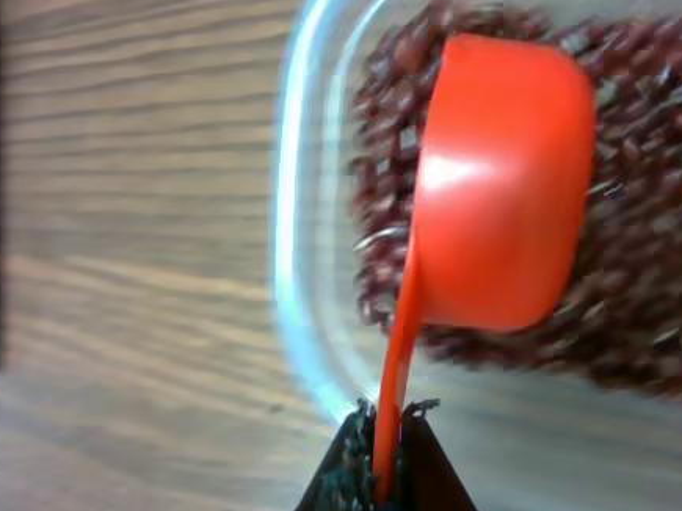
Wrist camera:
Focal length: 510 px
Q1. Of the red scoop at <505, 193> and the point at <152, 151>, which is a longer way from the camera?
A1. The more distant is the point at <152, 151>.

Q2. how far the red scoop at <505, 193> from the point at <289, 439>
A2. I'd say 143 millimetres.

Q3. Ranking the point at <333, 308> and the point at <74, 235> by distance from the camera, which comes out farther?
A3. The point at <74, 235>, it's more distant.

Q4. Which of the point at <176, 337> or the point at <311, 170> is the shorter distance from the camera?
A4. It's the point at <311, 170>.

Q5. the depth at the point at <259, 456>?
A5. Maybe 201 millimetres.

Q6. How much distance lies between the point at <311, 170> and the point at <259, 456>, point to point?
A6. Close to 111 millimetres.

